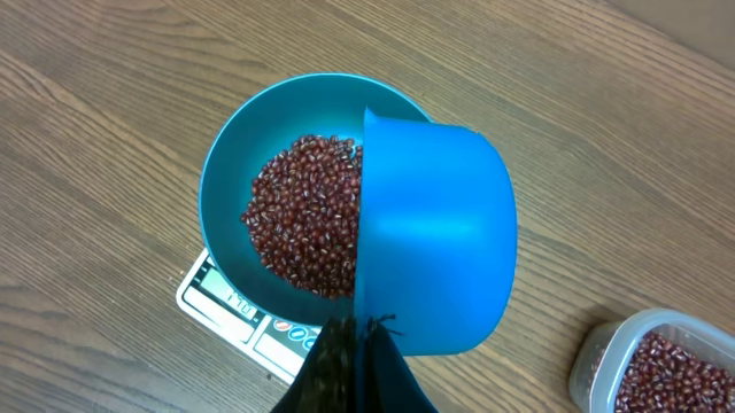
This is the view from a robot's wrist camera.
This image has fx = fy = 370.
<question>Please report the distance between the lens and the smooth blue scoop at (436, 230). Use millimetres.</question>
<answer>106 mm</answer>
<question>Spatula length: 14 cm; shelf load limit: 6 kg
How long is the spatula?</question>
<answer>14 cm</answer>
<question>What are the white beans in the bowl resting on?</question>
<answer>The beans are dark red, not white; they rest in the bowl's bottom.</answer>
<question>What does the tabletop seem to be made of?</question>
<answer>Wood, or a wood-look surface</answer>
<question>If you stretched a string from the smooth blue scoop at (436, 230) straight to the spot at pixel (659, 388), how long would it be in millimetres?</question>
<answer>309 mm</answer>
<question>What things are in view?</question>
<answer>Bowl, beans, scoop, scale, clear container, table, black gripper</answer>
